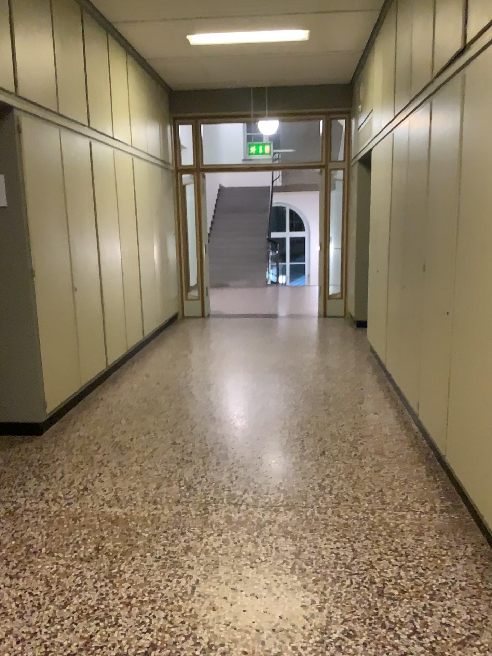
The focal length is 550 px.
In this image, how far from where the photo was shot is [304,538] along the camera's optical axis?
100 inches

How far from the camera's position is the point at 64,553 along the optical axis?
2457mm

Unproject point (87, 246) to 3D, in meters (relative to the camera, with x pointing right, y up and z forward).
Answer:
(-1.34, 0.64, 4.66)

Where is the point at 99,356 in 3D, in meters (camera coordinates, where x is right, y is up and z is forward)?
(-1.32, -0.32, 4.97)

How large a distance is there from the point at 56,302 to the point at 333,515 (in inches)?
100

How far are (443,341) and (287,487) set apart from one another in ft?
3.86

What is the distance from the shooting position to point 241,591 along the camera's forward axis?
2189 mm

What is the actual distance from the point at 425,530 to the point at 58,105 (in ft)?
12.4

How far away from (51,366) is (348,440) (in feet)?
7.19

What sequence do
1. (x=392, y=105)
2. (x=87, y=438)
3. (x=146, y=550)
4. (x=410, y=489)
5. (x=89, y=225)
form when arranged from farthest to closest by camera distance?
(x=89, y=225) > (x=392, y=105) > (x=87, y=438) > (x=410, y=489) > (x=146, y=550)

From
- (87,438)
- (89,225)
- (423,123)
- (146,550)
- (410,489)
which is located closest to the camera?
(146,550)

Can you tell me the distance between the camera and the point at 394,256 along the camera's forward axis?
171 inches

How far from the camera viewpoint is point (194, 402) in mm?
4473

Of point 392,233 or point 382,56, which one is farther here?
point 382,56

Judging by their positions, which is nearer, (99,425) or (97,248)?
(99,425)

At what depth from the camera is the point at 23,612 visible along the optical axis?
6.90 ft

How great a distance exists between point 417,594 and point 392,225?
3.04 meters

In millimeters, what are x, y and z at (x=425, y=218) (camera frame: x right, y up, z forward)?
(1107, 632, 3354)

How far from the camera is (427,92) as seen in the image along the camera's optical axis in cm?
321

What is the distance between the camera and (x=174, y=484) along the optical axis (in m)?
3.09

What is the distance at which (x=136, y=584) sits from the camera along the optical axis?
2246 mm

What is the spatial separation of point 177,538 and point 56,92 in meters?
3.30

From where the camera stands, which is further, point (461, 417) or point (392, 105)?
point (392, 105)
